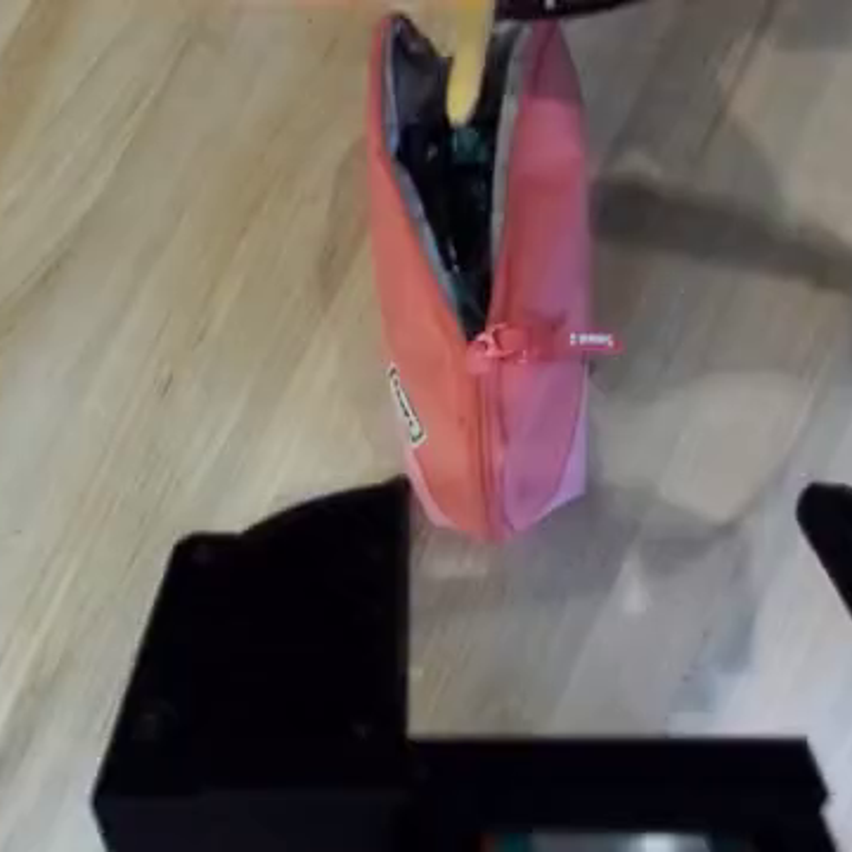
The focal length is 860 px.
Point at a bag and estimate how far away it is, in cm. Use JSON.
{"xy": [495, 453], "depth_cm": 33.1}
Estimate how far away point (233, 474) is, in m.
0.422
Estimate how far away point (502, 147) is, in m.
0.355
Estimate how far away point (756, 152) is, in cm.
43.1
